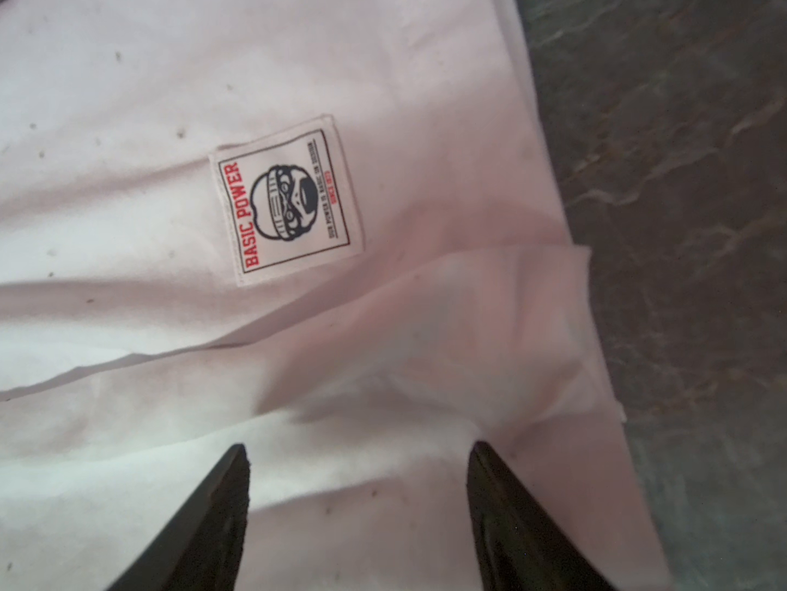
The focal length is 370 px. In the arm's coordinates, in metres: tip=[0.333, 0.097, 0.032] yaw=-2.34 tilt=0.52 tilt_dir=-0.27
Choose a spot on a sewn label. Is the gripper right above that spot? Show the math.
Sewn label: at (287, 199)
Going straight down, the gripper lands at: (367, 428)
Offset right in the image ≈ -0.023 m
Offset up in the image ≈ 0.065 m
Image right, in the arm's axes = (cos(yaw), sin(yaw)) = (cos(-2.34), sin(-2.34)) = (-0.696, -0.718)
Image up, in the arm's axes = (-sin(yaw), cos(yaw)) = (0.718, -0.696)
Move = offset right * image right + offset up * image up = -0.023 * (-0.696, -0.718) + 0.065 * (0.718, -0.696) = (0.063, -0.029) m
Target = tip + move = (0.333, 0.097) + (0.063, -0.029) = (0.396, 0.068) m
Distance to move = sqrt(0.063^2 + (-0.029)^2) = 0.069 m
Lined up (within 0.02 m)? 0.069 >= 0.02, so no
